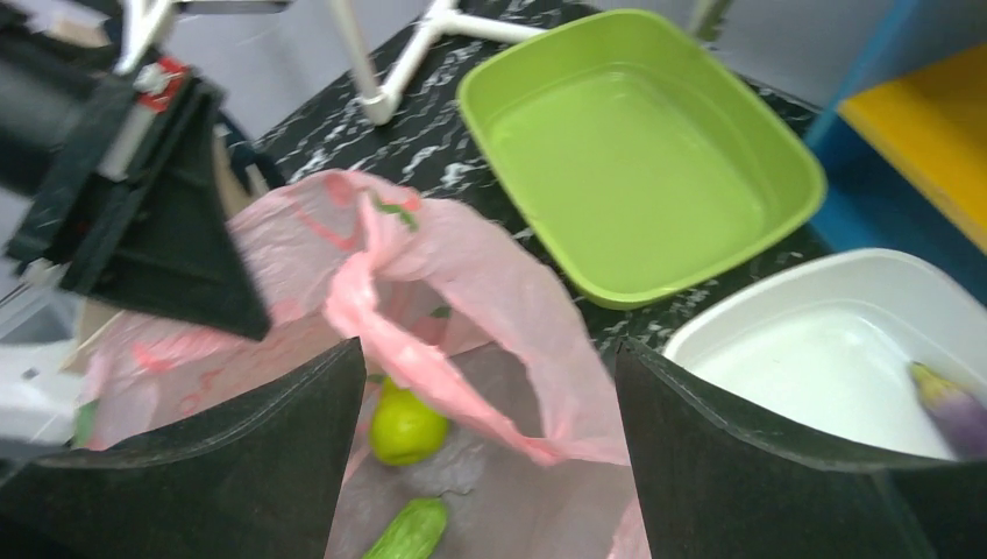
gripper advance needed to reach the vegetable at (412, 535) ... 3 centimeters.
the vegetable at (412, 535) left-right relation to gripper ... Left.
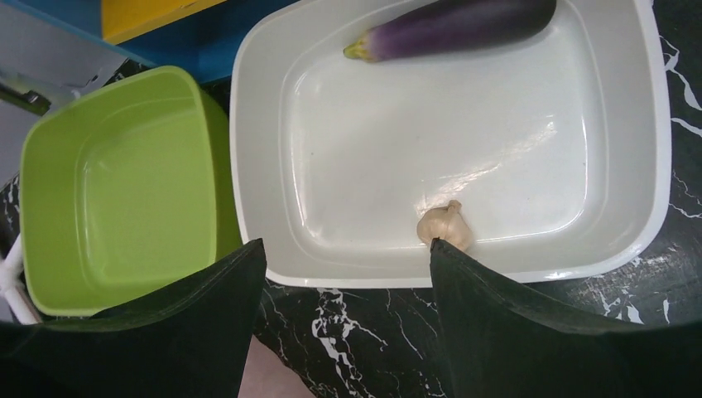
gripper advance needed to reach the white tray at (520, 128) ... 19 centimeters.
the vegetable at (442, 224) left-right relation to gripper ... Right.
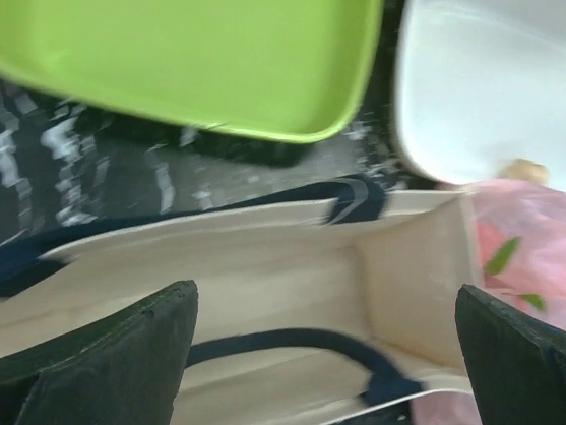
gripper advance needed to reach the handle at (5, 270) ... 4 centimeters.
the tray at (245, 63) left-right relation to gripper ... Left.
